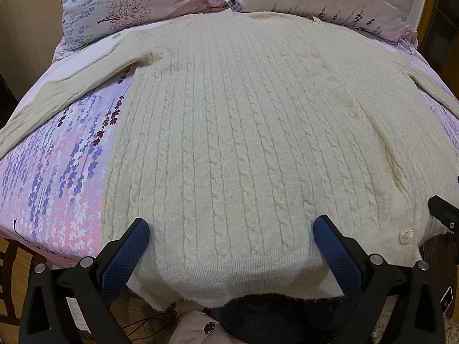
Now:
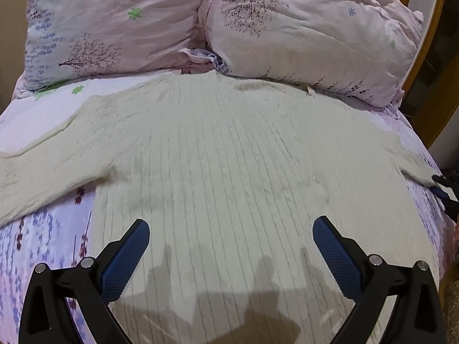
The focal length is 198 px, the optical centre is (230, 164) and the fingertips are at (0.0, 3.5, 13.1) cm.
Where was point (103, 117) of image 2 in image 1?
[142, 39]
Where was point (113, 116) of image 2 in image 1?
[149, 37]
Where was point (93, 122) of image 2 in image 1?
[134, 42]
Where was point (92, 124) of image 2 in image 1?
[133, 43]
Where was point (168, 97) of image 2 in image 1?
[192, 25]
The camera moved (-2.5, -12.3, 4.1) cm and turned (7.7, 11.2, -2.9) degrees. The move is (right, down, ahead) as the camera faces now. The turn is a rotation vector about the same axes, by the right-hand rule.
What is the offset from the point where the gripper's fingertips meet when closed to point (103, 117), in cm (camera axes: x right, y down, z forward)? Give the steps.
Same point in image 1: (142, 39)
Lens distortion: too large to triangulate
Depth: about 21.1 cm
Right of the camera: about -16.4 cm
Down from the camera: about -6.0 cm
From the fingertips = (right, down, depth) - fingertips = (-16.4, -6.0, 21.1) - (0.0, 3.5, 13.1) = (-16.4, -9.5, 8.0) cm
Between the fingers? no
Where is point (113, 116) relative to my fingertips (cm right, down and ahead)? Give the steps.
Same point in image 1: (149, 37)
Lens distortion: too large to triangulate
Depth: about 21.8 cm
Right of the camera: about -15.2 cm
Down from the camera: about -6.3 cm
From the fingertips = (right, down, depth) - fingertips = (-15.2, -6.3, 21.8) - (0.0, 3.5, 13.1) = (-15.2, -9.8, 8.7) cm
Between the fingers? no
